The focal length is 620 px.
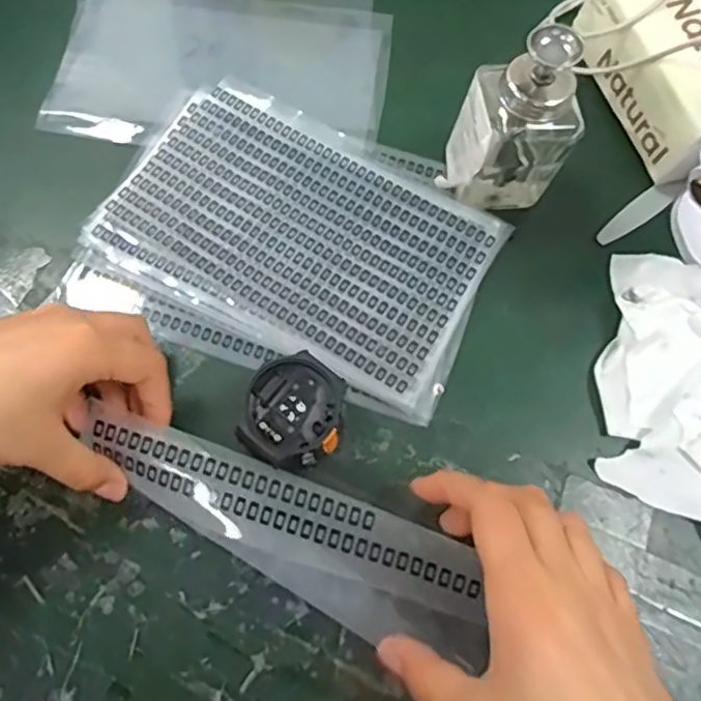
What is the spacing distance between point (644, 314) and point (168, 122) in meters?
0.32

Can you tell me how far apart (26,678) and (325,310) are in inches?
8.97

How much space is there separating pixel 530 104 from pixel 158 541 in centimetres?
29.8

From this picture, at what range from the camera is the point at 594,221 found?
0.40 metres

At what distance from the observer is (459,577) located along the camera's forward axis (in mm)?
306

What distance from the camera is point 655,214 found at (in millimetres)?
412

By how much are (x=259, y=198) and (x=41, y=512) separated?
8.41 inches

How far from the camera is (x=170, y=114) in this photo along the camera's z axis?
0.40m

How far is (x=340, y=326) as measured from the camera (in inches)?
14.16

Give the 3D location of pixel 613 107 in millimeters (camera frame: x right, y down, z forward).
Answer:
(181, -170, 422)

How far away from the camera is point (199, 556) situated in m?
0.33

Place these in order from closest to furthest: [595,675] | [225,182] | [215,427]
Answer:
[595,675]
[215,427]
[225,182]

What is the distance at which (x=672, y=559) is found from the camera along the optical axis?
34.8 centimetres

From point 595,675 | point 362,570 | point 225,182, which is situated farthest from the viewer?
point 225,182

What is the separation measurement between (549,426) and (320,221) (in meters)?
0.18

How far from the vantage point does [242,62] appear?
42.0 cm

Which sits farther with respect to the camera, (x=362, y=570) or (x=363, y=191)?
(x=363, y=191)

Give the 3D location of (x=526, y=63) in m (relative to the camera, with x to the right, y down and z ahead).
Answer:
(0.095, -0.155, 0.321)

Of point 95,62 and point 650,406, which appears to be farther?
point 95,62

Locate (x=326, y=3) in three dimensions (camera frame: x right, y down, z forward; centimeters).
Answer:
(-1.8, -27.2, 44.9)

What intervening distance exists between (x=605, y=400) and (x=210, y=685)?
24.8cm

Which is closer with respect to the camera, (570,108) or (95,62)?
(570,108)

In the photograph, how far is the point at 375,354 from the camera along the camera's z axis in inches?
13.96
